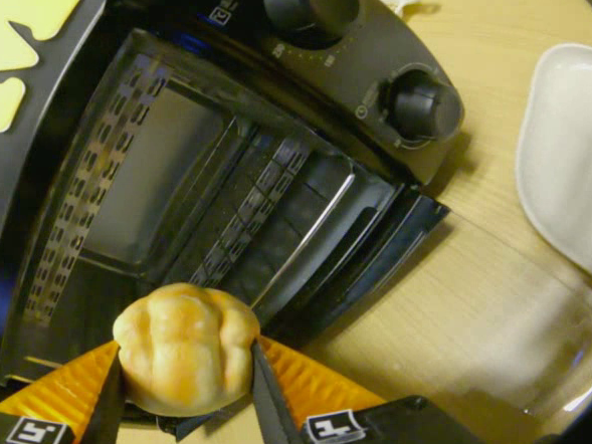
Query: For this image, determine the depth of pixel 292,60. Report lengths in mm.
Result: 111 mm
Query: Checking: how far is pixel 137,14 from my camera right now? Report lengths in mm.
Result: 77 mm
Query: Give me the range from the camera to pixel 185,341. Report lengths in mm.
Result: 113 mm
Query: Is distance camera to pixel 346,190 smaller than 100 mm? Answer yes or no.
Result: no
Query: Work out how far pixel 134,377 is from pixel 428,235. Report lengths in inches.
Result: 7.8 in
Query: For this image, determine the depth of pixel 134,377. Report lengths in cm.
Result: 10.0 cm
